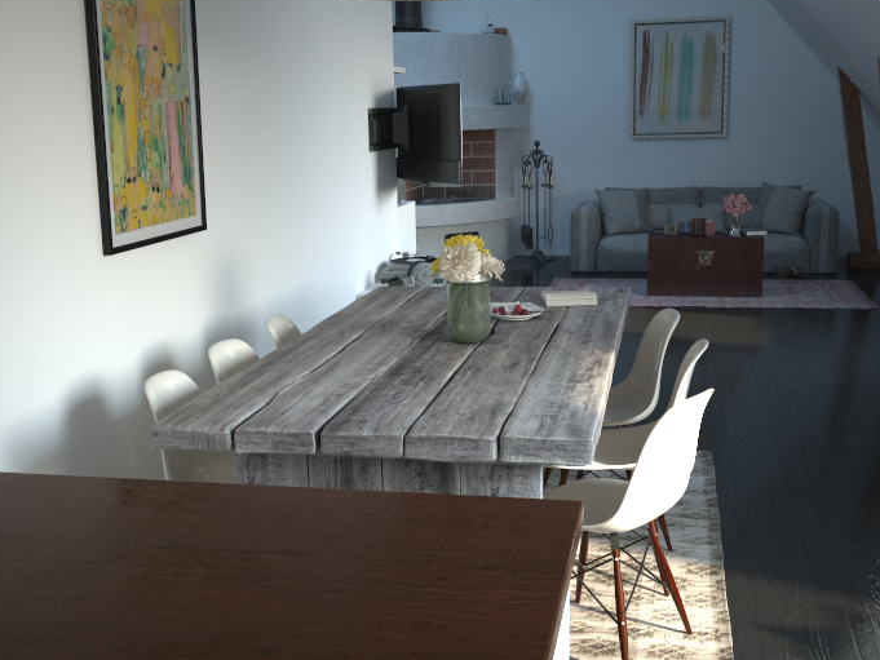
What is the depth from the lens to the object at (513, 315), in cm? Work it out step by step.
Edges: (491, 309), (541, 314)
Actual size across the line of sight ≈ 19.3 cm
Size in the image = sqrt((541 - 491)^2 + (314 - 309)^2) = 50 px
Focal length ≈ 1150 px
Distance from the camera = focal length * actual size / size in the image = 1150 * 19.3 / 50 = 443.9 cm
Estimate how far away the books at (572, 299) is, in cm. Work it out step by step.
Edges: (542, 298), (596, 296)
Actual size across the line of sight ≈ 22.4 cm
Size in the image = sqrt((596 - 542)^2 + (298 - 296)^2) = 54 px
Distance from the camera = focal length * actual size / size in the image = 1150 * 22.4 / 54 = 477.0 cm
